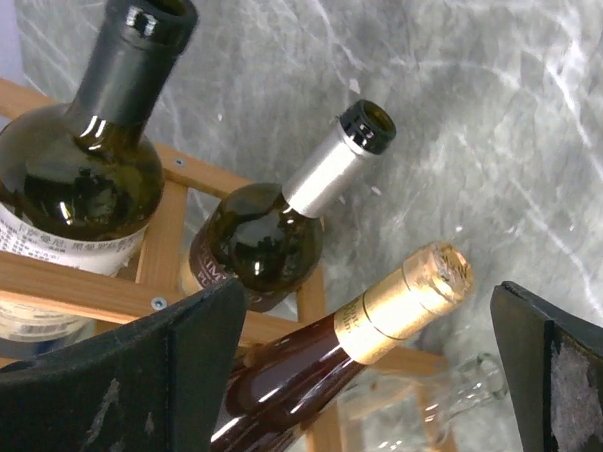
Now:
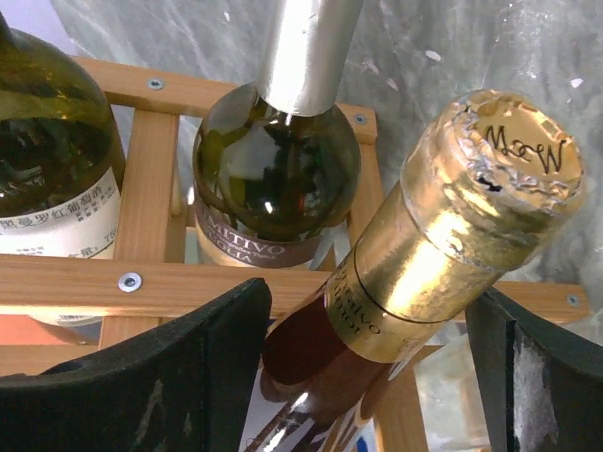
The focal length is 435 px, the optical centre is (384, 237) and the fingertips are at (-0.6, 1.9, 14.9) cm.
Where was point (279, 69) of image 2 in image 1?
[303, 188]
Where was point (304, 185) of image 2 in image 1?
[286, 259]
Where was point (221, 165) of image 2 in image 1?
[234, 233]
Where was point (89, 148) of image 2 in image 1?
[146, 208]
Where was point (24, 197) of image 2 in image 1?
[89, 229]
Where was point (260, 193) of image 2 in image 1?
[253, 257]
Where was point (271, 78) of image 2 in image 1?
[295, 191]
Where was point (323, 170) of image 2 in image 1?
[301, 252]
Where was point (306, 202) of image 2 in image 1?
[283, 270]
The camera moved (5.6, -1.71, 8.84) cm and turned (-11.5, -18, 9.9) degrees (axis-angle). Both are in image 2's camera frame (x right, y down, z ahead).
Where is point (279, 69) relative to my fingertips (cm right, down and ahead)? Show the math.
Match in image 1: (303, 188)
Lens distortion: small
With the camera's turn undone = (303, 188) rotated by (11.5, 18, -9.9) degrees = (425, 101)
Disparity in x = 425 - 279 = 146 px
Pixels from centre = 425 - 384 = 41 px
Depth = (focal length * move right - pixels from centre * move ahead) / disparity = (435 * 5.6 - 41 * 8.84) / 146 = (2436 - 362.44) / 146 = 2073.56 / 146 = 14.2 cm
Right of the camera = (x - centre x) * depth / focal length = (279 - 384) * 14.2 / 435 = -3.4 cm
Down from the camera = (y - centre y) * depth / focal length = (69 - 237) * 14.2 / 435 = -5.5 cm
From the fingertips = (right, down, depth) - fingertips = (-3.4, -5.5, 14.2) - (-0.6, 1.9, 14.9) = (-2.8, -7.4, -0.7) cm
Between the fingers? no
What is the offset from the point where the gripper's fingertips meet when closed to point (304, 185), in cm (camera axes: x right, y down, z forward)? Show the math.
Match in image 1: (286, 259)
Lens distortion: small
With the camera's turn undone = (286, 259) rotated by (11.5, 18, -9.9) degrees = (422, 176)
Disparity in x = 422 - 304 = 118 px
Pixels from centre = 422 - 384 = 38 px
Depth = (focal length * move right - pixels from centre * move ahead) / disparity = (435 * 5.6 - 38 * 8.84) / 118 = (2436 - 335.92) / 118 = 2100.08 / 118 = 17.8 cm
Right of the camera = (x - centre x) * depth / focal length = (304 - 384) * 17.8 / 435 = -3.3 cm
Down from the camera = (y - centre y) * depth / focal length = (185 - 237) * 17.8 / 435 = -2.1 cm
From the fingertips = (right, down, depth) - fingertips = (-3.3, -2.1, 17.8) - (-0.6, 1.9, 14.9) = (-2.7, -4.0, 2.9) cm
Between the fingers? no
